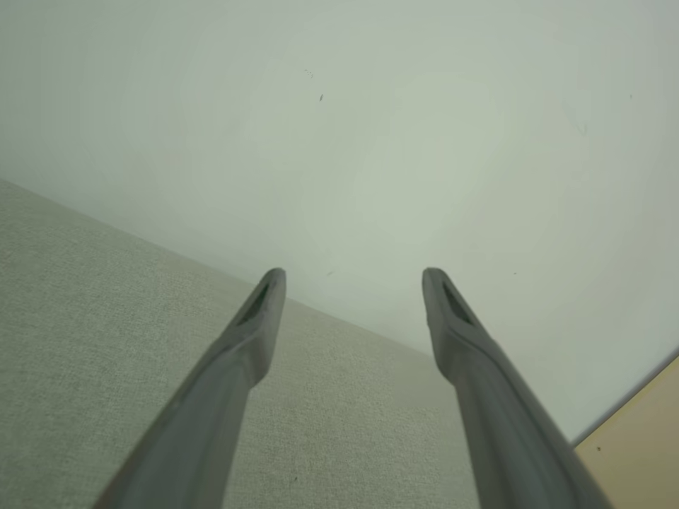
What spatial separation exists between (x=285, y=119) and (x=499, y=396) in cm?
49.7

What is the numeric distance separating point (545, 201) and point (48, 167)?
83.8 cm

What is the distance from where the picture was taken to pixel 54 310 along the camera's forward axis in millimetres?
230

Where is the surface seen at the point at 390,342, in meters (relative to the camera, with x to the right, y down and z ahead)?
(0.077, 0.131, 0.518)

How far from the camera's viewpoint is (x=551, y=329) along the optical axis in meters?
0.885

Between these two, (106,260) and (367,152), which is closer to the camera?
(106,260)

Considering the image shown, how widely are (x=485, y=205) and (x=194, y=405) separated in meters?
0.676

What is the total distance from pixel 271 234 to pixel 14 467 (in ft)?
1.443

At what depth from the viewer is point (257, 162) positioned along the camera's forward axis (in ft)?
1.686

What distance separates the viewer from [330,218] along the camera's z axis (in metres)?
0.585

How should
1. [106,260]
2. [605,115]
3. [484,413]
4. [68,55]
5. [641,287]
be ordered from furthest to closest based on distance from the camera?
[641,287] > [605,115] > [68,55] > [106,260] > [484,413]

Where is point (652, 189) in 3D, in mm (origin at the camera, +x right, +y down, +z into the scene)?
(717, -148, 748)

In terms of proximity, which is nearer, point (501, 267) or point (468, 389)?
point (468, 389)

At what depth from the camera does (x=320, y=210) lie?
0.573 metres

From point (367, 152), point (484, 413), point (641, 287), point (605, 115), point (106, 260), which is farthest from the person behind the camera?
point (641, 287)

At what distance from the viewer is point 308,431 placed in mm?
271

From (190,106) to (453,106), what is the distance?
39.8 centimetres

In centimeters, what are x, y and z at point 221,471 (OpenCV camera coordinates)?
(-2.2, 4.1, 6.6)

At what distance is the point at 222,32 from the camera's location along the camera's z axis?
0.430 meters

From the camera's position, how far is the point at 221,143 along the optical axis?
1.606 feet

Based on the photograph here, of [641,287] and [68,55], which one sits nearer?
[68,55]

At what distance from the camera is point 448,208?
0.637 meters

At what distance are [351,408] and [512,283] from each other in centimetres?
59.1
